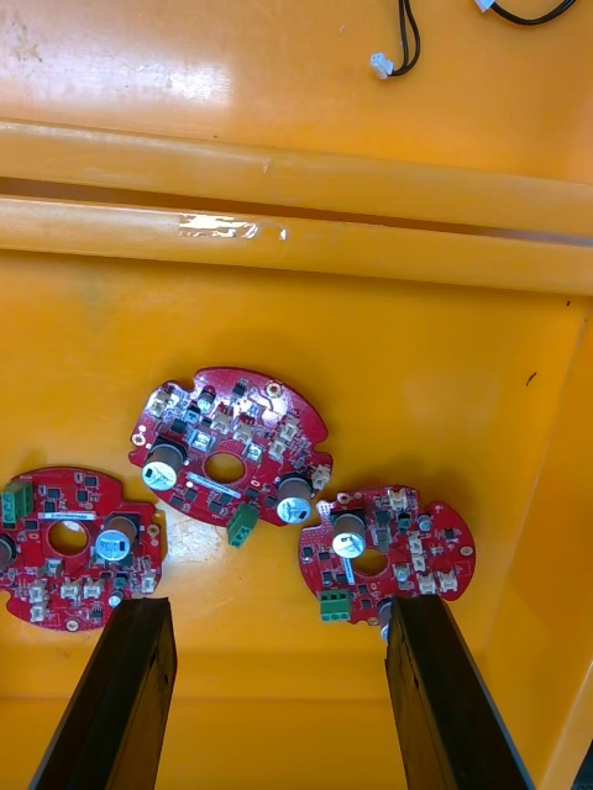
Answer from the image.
- range the red circuit board at (37, 580) to the metal cylinder at (163, 467): 10 centimeters
- the red circuit board at (37, 580) depth value: 25 centimeters
- the metal cylinder at (163, 467) range from camera: 21 centimeters
